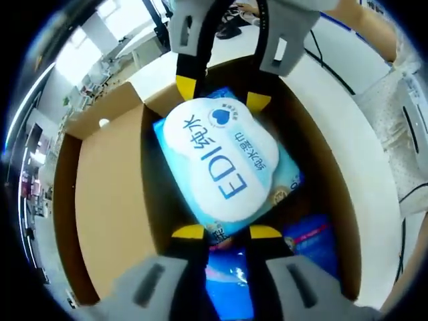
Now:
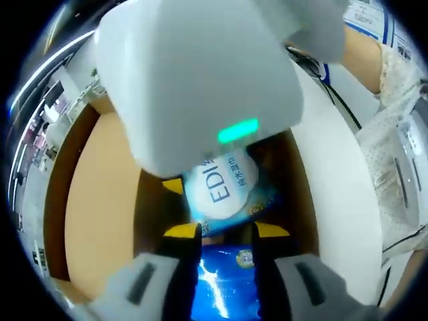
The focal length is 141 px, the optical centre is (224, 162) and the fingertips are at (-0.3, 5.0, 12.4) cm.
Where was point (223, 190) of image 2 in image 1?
[236, 180]
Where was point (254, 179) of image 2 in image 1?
[275, 158]
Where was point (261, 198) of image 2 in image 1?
[285, 181]
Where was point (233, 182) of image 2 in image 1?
[248, 166]
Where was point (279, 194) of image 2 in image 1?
[302, 174]
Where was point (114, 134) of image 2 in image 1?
[102, 151]
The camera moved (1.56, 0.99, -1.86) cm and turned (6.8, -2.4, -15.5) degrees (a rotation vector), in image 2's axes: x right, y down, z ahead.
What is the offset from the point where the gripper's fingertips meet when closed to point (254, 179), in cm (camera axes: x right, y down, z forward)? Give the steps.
In image 1: (275, 158)
Lens distortion: small
Corrected for the turn = (275, 158) rotated by (-6.8, 2.4, 15.5) degrees = (279, 190)
Disparity in x = 279 - 254 = 25 px
Pixels from centre = 279 - 224 = 55 px
Depth = (focal length * move right - pixels from centre * move ahead) / disparity = (141 * 1.56 - 55 * (-1.86)) / 25 = (219.96 - (-102.3)) / 25 = 322.26 / 25 = 12.9 cm
Right of the camera = (x - centre x) * depth / focal length = (254 - 224) * 12.9 / 141 = 2.7 cm
Down from the camera = (y - centre y) * depth / focal length = (179 - 162) * 12.9 / 141 = 1.6 cm
Offset = (right, down, depth) - fingertips = (2.7, 1.6, 12.9) - (-0.3, 5.0, 12.4) = (3.0, -3.4, 0.5) cm
Would closing now pinch that exact spot? no
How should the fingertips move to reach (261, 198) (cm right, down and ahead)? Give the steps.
In image 1: (285, 181)
Lens distortion: too large to triangulate
Depth by eye ≈ 13.3 cm
Right of the camera ≈ 3.7 cm
Down from the camera ≈ 3.6 cm
Offset = (right, down, depth) - fingertips = (3.7, 3.6, 13.3) - (-0.3, 5.0, 12.4) = (4.0, -1.4, 0.9) cm
Would closing now pinch that exact spot? maybe
